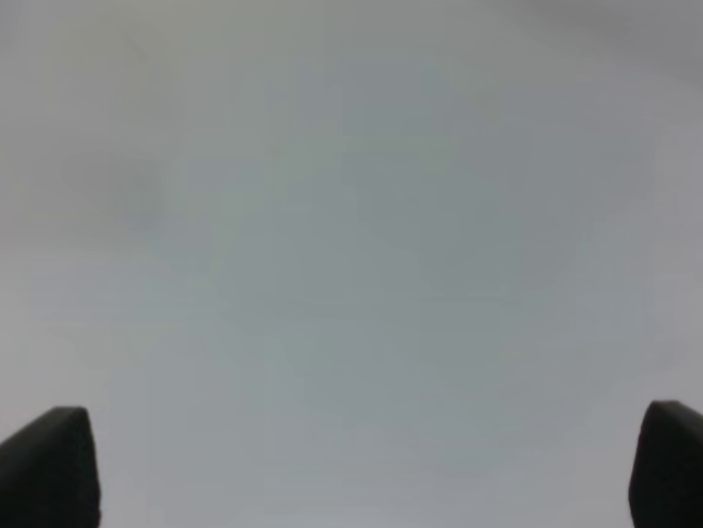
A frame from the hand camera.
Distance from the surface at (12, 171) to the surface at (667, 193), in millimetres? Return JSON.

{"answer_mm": 165}

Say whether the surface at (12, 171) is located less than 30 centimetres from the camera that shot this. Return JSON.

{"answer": true}

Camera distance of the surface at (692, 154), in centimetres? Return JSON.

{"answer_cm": 20}

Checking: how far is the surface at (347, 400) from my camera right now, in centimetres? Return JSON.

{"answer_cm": 19}

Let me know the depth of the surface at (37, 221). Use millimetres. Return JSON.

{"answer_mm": 181}

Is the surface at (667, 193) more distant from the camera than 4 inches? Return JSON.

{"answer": true}

